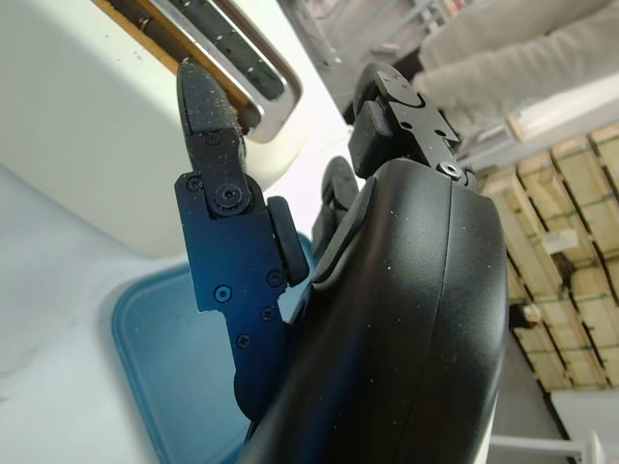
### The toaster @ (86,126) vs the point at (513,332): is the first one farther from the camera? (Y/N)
N.

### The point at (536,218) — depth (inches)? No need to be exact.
Approx. 90 in.

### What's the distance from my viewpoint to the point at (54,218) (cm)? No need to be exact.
Approx. 19 cm.

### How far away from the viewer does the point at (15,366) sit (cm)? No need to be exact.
Approx. 16 cm.

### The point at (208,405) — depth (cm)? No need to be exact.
Approx. 22 cm.

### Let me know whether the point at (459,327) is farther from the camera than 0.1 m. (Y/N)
N.

